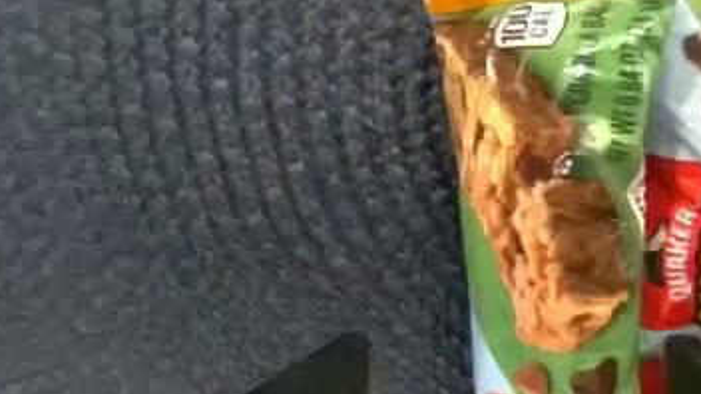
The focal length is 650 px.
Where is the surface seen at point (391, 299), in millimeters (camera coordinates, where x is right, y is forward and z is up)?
(8, 122, -19)

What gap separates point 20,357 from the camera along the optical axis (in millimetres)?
130

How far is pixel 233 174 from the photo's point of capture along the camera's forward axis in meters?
0.117

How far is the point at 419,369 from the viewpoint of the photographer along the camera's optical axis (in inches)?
4.97

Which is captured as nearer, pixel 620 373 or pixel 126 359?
pixel 620 373

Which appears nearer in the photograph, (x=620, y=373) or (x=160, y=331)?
(x=620, y=373)

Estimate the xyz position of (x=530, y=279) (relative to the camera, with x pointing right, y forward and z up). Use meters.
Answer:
(0.028, 0.095, -0.013)

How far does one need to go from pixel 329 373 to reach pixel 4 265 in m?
0.069

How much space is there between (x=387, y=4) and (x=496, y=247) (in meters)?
0.043

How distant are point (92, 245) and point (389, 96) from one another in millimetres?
59

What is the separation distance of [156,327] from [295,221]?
0.112 feet

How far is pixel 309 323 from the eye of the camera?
0.124m

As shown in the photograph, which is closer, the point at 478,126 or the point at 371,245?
the point at 478,126

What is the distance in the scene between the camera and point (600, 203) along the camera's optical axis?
0.089m

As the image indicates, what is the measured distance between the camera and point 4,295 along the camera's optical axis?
127 mm

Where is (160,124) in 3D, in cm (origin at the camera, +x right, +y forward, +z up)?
(-3.1, 11.6, 1.2)

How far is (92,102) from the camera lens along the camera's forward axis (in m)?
0.115

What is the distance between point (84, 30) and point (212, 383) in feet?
0.218

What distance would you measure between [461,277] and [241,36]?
0.057 meters

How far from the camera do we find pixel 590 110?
0.286ft

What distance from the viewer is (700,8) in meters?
0.085
